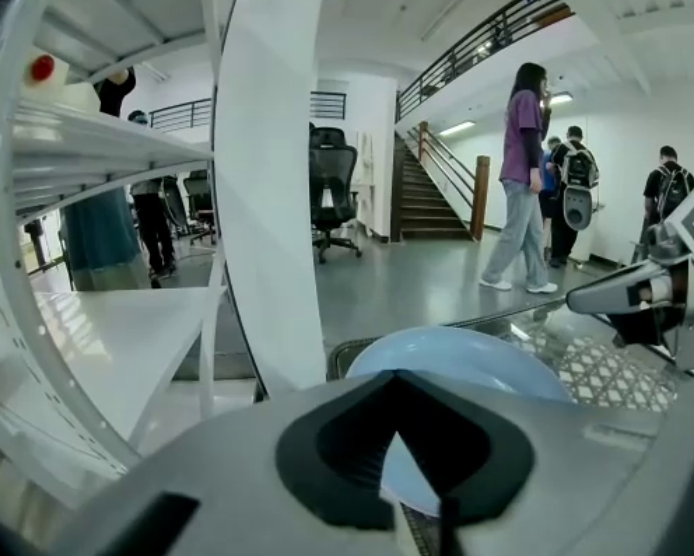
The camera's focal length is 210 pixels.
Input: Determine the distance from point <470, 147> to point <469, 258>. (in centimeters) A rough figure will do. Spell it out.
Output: three hundred sixteen centimetres
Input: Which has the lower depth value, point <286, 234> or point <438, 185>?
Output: point <286, 234>
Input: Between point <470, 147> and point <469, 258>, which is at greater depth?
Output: point <470, 147>
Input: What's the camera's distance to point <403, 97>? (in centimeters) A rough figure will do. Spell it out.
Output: four hundred seven centimetres
